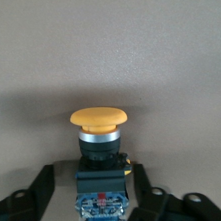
distance from fingertips to the button at (99, 151): 4.0 cm
